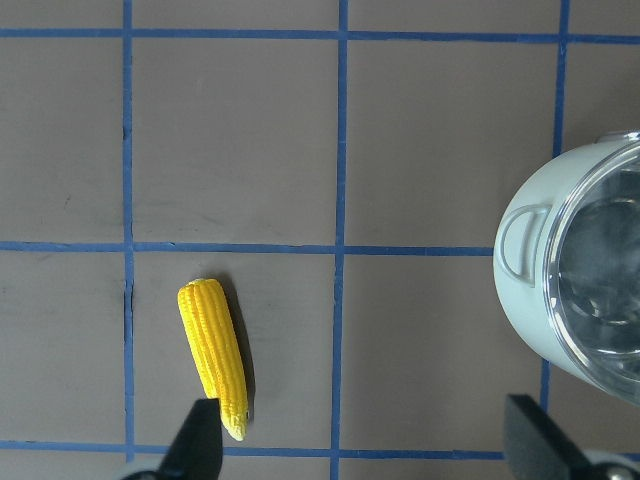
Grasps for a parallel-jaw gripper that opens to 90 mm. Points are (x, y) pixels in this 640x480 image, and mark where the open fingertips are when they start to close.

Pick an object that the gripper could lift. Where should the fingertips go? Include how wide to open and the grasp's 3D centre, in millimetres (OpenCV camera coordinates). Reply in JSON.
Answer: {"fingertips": [[191, 364], [250, 350]], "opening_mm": 68, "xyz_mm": [-116, 133, 520]}

